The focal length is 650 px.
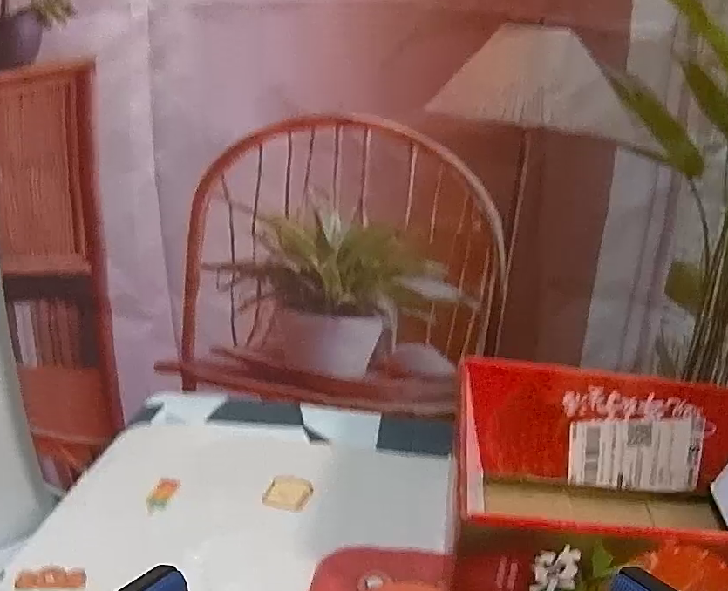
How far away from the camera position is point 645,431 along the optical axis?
21.01 inches

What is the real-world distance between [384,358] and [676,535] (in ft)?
1.747

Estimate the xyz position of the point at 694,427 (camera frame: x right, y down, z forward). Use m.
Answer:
(0.297, 0.110, 0.526)

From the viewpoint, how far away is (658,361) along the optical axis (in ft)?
2.536

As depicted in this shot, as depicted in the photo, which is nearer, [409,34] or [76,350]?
[409,34]

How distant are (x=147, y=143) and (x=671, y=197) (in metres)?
0.642

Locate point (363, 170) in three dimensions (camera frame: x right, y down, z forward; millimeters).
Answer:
(-2, -148, 763)

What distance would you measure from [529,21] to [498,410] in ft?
1.430

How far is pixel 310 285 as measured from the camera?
0.818m

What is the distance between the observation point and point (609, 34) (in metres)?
0.663

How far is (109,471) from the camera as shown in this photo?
0.583 metres

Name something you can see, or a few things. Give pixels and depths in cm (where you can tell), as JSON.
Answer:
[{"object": "open red strawberry-print box", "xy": [661, 572]}, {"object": "white tablecloth", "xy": [234, 528], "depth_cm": 51.2}]

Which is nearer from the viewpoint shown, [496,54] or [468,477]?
[468,477]

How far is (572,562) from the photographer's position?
33.7 cm

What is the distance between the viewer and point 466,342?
80.9 cm

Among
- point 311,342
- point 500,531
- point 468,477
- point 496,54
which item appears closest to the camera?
point 500,531

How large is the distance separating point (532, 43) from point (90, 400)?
0.781m

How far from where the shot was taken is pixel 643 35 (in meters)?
0.655
